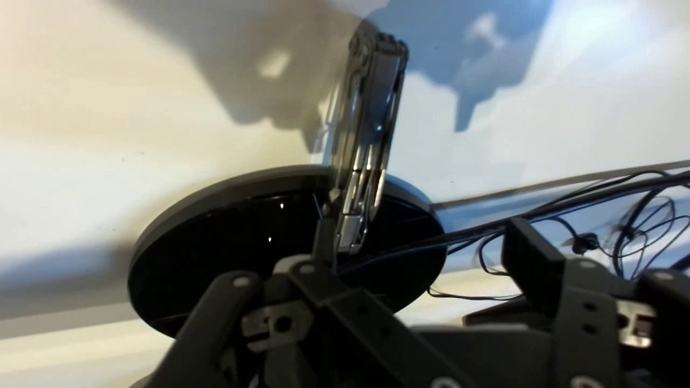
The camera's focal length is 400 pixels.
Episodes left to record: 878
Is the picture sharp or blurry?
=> Somewhat blurry.
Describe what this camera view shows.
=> A folded metal tool stands out near the middle of the view, in front of a glossy black round object on a pale surface. Dark gripper parts fill the bottom of the view, and thin black cables run off to the right. Shadows fall across the pale surface at the top.
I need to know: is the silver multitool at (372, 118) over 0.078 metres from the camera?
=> Yes.
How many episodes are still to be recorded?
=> There are 878 episodes left to record.
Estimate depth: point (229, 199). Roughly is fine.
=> 0.20 metres.
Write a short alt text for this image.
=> A robot gripper's view of a metallic tool by a shiny black disc, with loose cables nearby.
